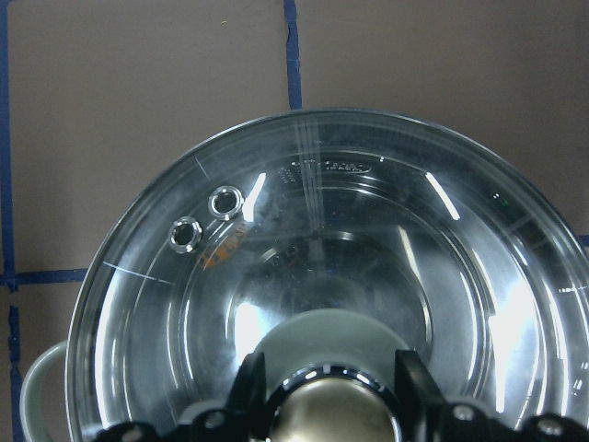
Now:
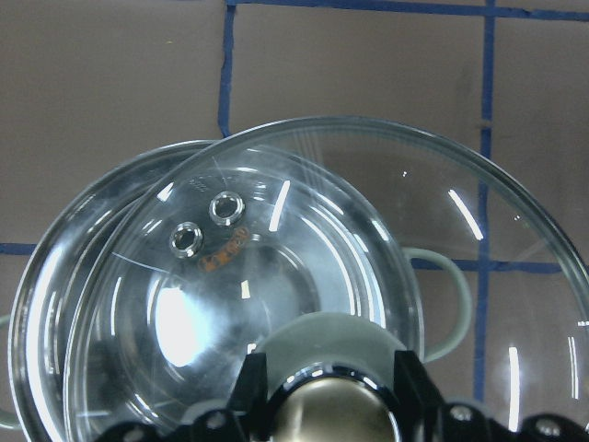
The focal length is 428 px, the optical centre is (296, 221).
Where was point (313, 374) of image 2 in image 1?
moved
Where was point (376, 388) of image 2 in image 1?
moved
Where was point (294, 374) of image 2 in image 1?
moved
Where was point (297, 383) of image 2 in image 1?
moved
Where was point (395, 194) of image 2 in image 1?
out of view
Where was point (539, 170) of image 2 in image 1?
out of view
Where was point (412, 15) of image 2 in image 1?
out of view
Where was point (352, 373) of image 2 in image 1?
moved
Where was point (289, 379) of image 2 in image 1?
moved
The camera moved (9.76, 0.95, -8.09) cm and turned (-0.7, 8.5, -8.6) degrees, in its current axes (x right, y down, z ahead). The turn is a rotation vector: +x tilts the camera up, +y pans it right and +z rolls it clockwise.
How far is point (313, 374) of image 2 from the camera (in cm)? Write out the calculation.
In image 1: it moved, so can't triangulate
Depth by eye ~ 13.4 cm
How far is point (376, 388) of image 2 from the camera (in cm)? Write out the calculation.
In image 1: it moved, so can't triangulate
Depth by eye ~ 13.1 cm
